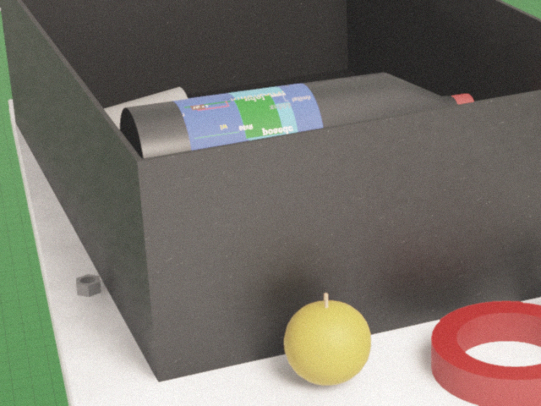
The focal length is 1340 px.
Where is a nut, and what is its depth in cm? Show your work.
Pixel: (88, 285)
Endpoints: (76, 285), (100, 285)
Apparent size = 100 - 76 = 24 px
True size ≈ 1.9 cm
Distance = focal length × true size / apparent size = 1340 × 1.9 / 24 = 106.1 cm
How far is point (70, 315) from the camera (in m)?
1.06
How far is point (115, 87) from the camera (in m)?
1.50
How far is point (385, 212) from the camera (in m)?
0.97
